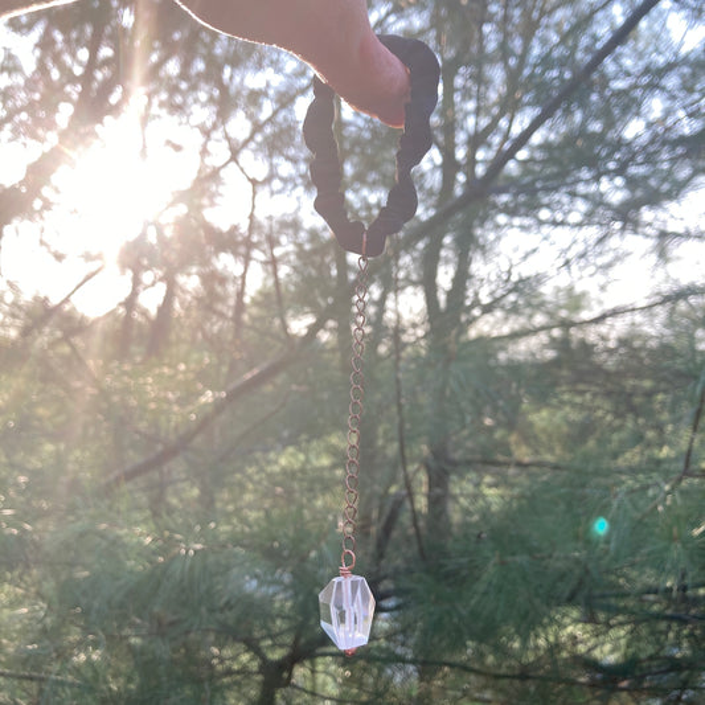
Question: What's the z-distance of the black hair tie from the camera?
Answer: 40.7 centimetres

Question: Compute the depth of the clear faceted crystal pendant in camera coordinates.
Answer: 41.0 centimetres

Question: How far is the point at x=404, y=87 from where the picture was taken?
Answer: 40.4 centimetres

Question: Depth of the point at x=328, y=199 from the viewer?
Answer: 41.2 centimetres

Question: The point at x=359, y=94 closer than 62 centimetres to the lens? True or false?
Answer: true

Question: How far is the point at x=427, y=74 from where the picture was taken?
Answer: 40.6 centimetres

